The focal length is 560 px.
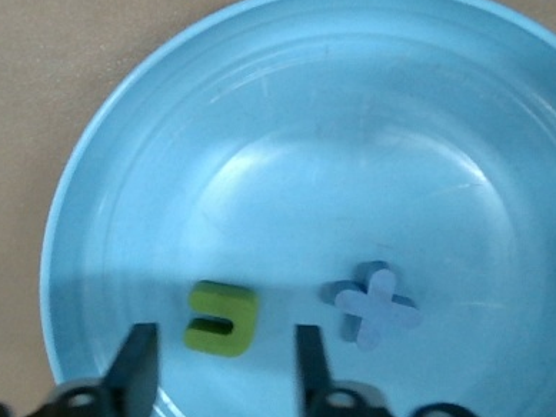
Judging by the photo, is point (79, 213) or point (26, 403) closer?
point (79, 213)

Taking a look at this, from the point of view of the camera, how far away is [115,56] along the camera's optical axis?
0.605ft

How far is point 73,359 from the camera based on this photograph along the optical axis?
18.3 cm

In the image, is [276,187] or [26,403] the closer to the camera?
[276,187]

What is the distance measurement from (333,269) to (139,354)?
78 millimetres

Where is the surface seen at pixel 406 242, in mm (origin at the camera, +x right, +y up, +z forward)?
(44, -11, 193)

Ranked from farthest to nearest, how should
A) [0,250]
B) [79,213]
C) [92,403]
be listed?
[0,250]
[79,213]
[92,403]

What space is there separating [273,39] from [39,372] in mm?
151

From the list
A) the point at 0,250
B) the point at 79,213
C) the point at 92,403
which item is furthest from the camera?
the point at 0,250

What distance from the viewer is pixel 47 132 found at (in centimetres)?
19.0

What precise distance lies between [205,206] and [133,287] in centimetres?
3.7

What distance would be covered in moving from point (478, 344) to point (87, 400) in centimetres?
13.8

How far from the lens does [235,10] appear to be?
15.7 cm

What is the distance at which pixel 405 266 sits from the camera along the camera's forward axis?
19.5cm

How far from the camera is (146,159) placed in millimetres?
178

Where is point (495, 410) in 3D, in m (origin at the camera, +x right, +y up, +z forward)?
(0.077, -0.071, 0.204)

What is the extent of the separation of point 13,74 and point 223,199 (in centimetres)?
8.5

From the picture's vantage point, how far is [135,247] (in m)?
0.188

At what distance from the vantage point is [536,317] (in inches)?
7.74

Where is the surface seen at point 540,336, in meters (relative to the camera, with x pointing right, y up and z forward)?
(0.091, -0.044, 0.198)

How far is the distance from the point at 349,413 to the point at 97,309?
0.339 ft

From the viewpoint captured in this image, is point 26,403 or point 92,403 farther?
point 26,403

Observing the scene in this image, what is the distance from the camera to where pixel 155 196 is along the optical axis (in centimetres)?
18.5
